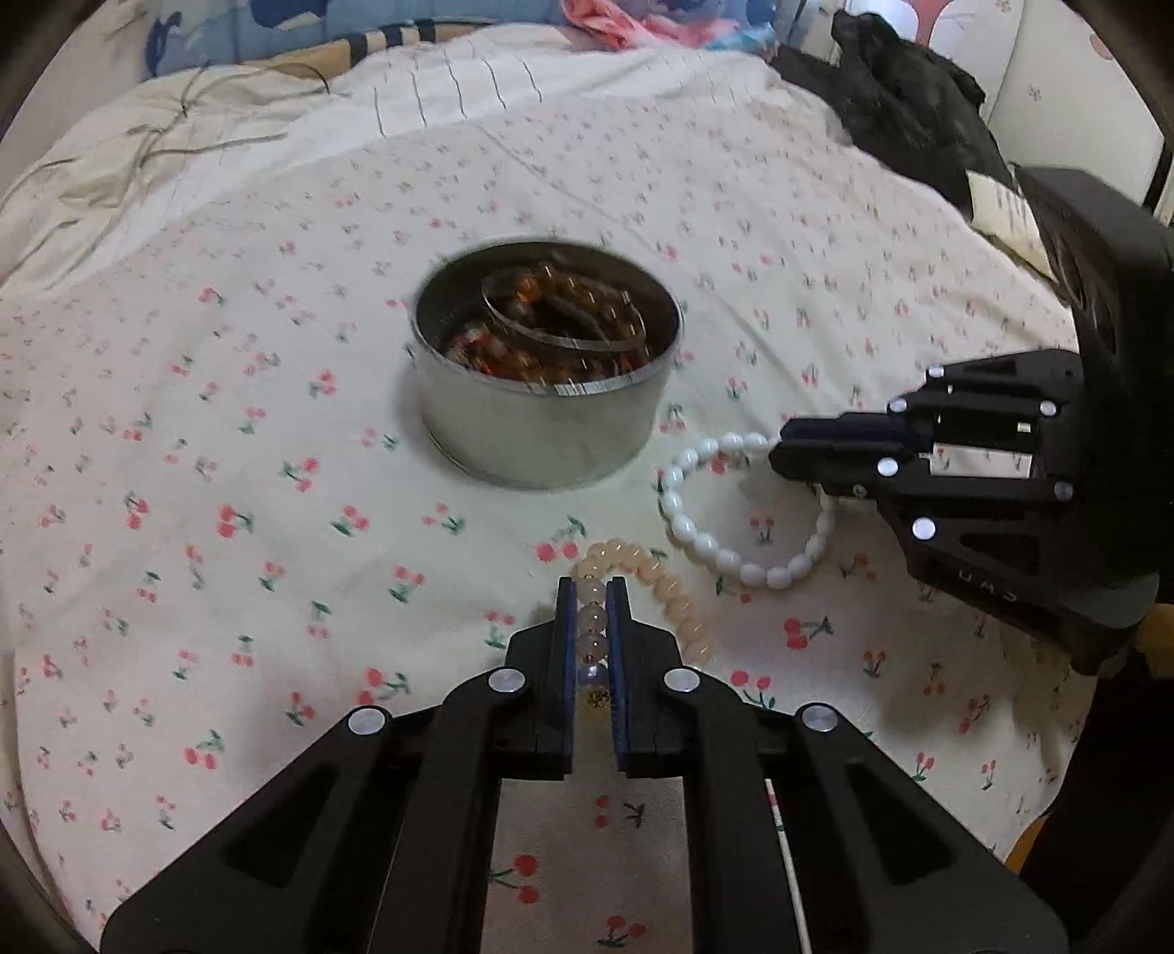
the steel bowl width (real)	8.1cm.
